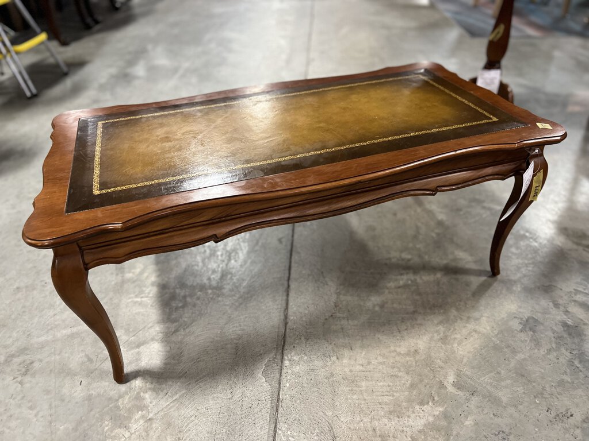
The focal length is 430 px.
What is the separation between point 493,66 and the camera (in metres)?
2.65

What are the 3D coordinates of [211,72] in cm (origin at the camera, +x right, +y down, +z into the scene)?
(-75, -135, 393)

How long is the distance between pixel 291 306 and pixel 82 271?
2.79 ft

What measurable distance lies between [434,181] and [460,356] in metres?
0.65

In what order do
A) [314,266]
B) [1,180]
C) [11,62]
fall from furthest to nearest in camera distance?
1. [11,62]
2. [1,180]
3. [314,266]

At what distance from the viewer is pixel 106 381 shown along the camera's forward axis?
153 cm

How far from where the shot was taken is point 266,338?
5.47 feet

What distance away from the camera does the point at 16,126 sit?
315 centimetres

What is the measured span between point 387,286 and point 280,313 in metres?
0.48

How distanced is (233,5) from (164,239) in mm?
5468

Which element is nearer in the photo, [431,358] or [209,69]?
[431,358]

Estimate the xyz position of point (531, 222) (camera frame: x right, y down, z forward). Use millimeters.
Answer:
(1215, 10, 2221)

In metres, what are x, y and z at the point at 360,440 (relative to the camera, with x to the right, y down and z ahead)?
(0.20, 0.68, 1.35)

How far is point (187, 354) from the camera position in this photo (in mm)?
1616

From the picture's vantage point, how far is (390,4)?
5770mm

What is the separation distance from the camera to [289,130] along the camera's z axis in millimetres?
1612

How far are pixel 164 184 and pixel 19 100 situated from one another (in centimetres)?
296

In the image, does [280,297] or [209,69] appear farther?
[209,69]

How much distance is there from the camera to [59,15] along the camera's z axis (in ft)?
18.0

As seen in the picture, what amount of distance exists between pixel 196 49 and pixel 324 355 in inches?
149

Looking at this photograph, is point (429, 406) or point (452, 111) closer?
point (429, 406)

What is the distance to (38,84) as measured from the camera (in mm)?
3758

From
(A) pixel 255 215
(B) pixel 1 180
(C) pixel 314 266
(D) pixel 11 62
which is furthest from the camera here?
(D) pixel 11 62
